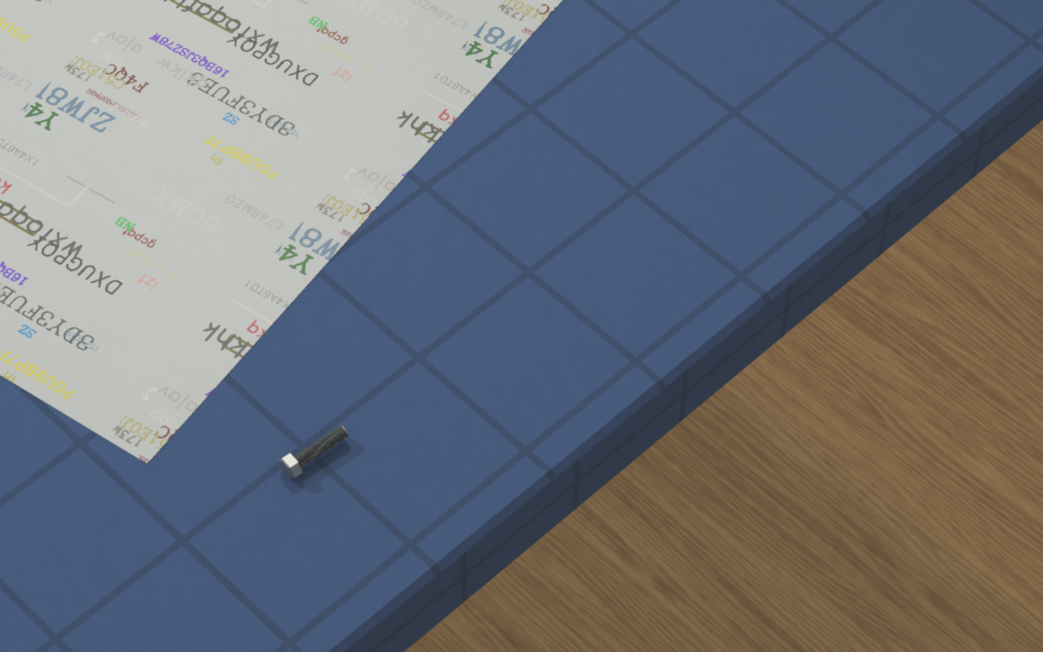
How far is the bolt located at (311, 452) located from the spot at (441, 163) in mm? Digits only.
110
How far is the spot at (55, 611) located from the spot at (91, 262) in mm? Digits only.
115
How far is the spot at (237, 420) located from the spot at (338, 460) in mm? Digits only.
31
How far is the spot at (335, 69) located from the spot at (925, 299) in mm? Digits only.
1085
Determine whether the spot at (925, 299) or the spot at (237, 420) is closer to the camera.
spot at (237, 420)
